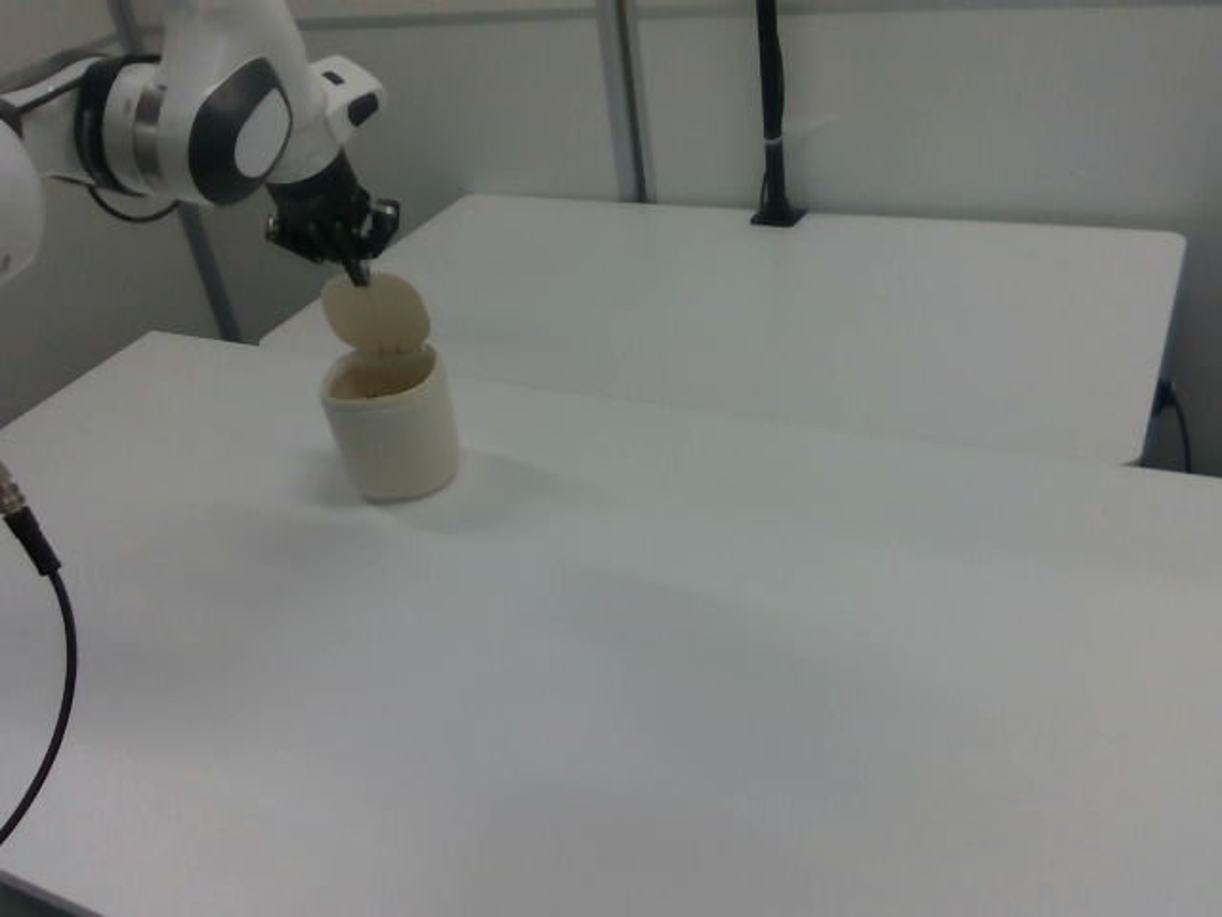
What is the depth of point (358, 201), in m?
1.043
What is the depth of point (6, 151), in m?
0.656
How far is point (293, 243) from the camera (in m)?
1.088
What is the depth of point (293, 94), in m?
0.912
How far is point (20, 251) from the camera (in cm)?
67.0
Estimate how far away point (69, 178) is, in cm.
87.6
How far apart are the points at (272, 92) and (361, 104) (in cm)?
12.9
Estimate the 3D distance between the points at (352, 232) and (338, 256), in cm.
3.9
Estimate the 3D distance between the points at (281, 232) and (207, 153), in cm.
25.2
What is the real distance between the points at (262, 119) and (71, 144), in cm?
14.0
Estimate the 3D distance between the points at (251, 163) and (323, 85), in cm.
15.1
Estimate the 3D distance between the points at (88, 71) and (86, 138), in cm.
5.1
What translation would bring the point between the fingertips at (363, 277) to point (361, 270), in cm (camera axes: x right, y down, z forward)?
0.3, -0.4, -2.2
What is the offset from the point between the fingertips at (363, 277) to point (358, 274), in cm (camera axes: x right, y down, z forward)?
-0.1, 0.0, -2.3
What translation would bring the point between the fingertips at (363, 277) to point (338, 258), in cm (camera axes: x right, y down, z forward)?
-1.4, -1.1, -4.5
